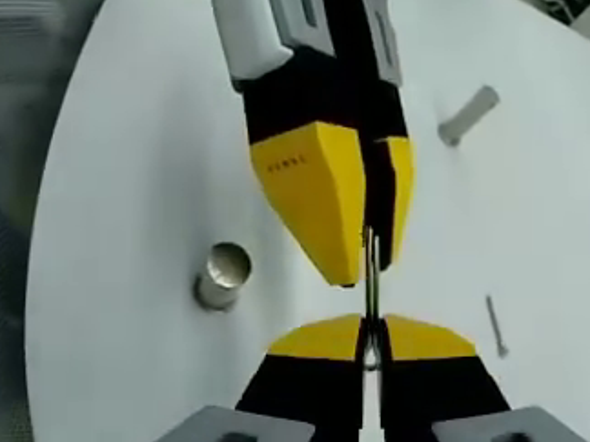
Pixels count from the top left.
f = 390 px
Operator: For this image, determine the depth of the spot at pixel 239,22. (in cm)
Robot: Approx. 9.4 cm.
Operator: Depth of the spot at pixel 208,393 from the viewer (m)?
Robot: Approx. 0.193 m.
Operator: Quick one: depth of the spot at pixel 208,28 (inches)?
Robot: Approx. 11.4 in.
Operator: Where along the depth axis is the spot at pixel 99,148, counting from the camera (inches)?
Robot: Approx. 8.8 in.
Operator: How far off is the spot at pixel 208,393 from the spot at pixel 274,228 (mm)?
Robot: Approx. 111 mm.
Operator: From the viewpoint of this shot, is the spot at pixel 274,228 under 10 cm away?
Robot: No.
